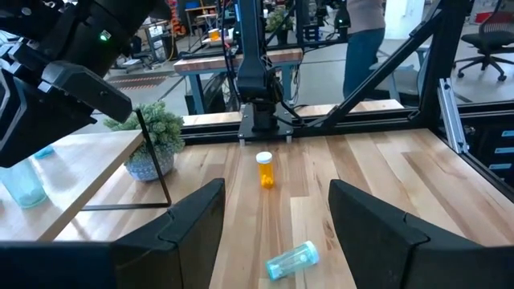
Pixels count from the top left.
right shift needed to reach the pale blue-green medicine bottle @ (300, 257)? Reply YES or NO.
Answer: YES
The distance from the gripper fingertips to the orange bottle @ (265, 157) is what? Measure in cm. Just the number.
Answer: 32.7
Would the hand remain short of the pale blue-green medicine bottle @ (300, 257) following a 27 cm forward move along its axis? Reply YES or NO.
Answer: NO
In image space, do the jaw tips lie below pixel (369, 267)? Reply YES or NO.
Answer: NO
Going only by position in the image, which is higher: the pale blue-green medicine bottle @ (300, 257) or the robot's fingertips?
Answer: the robot's fingertips
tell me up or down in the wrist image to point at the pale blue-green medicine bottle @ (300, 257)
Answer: down
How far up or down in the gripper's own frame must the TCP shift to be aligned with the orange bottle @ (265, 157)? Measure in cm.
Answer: 11.1 down
